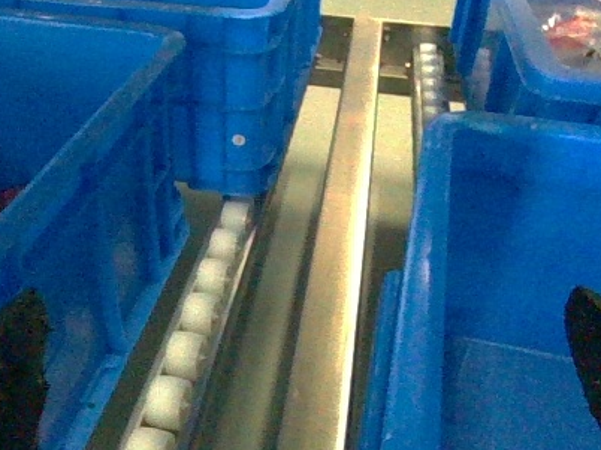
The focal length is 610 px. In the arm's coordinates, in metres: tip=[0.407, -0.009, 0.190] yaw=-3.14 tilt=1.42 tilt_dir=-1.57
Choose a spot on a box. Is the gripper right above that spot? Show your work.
Box: at (420, 299)
Where the gripper would land: below the image
Gap right in the image ≈ 0.049 m
Gap up in the image ≈ 0.074 m
Image right, in the arm's axes = (cos(yaw), sin(yaw)) = (cos(-3.14), sin(-3.14)) = (-1.000, -0.002)
Image up, in the arm's axes = (-sin(yaw), cos(yaw)) = (0.002, -1.000)
Move = gap right × image right + gap up × image up = 0.049 × (-1.000, -0.002) + 0.074 × (0.002, -1.000) = (-0.049, -0.074) m
Goal = tip + move = (0.407, -0.009) + (-0.049, -0.074) = (0.358, -0.083) m
Distance to move = √((-0.049)² + (-0.074)²) = 0.089 m
Lined up (within 0.02 m)? 0.089 ≥ 0.02, so no
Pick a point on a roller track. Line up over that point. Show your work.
Roller track: at (187, 331)
Where the gripper would land: below the image
Gap right in the image ≈ -0.058 m
Gap up in the image ≈ 0.197 m
Image right, in the arm's axes = (cos(yaw), sin(yaw)) = (cos(-3.14), sin(-3.14)) = (-1.000, -0.002)
Image up, in the arm's axes = (-sin(yaw), cos(yaw)) = (0.002, -1.000)
Move = gap right × image right + gap up × image up = -0.058 × (-1.000, -0.002) + 0.197 × (0.002, -1.000) = (0.058, -0.197) m
Goal = tip + move = (0.407, -0.009) + (0.058, -0.197) = (0.465, -0.206) m
Distance to move = √(0.058² + (-0.197)²) = 0.205 m
Lined up before moving (within 0.02 m)? 0.205 ≥ 0.02, so no
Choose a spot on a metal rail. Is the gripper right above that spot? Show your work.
Metal rail: at (325, 299)
Where the gripper would land: below the image
Gap right in the image ≈ 0.037 m
Gap up in the image ≈ 0.203 m
Image right, in the arm's axes = (cos(yaw), sin(yaw)) = (cos(-3.14), sin(-3.14)) = (-1.000, -0.002)
Image up, in the arm's axes = (-sin(yaw), cos(yaw)) = (0.002, -1.000)
Move = gap right × image right + gap up × image up = 0.037 × (-1.000, -0.002) + 0.203 × (0.002, -1.000) = (-0.037, -0.203) m
Goal = tip + move = (0.407, -0.009) + (-0.037, -0.203) = (0.370, -0.212) m
Distance to move = √((-0.037)² + (-0.203)²) = 0.206 m
Lined up (within 0.02 m)? 0.206 ≥ 0.02, so no
